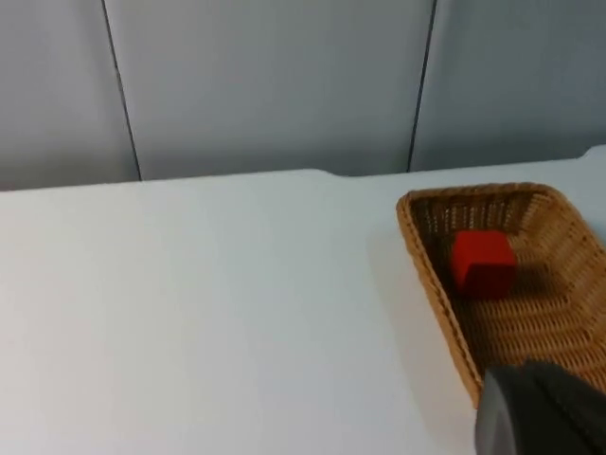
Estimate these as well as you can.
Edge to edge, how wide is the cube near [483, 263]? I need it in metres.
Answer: about 0.065 metres
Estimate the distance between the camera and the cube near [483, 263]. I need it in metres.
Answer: about 0.584 metres
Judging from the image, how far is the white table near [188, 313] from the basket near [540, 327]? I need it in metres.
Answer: about 0.360 metres
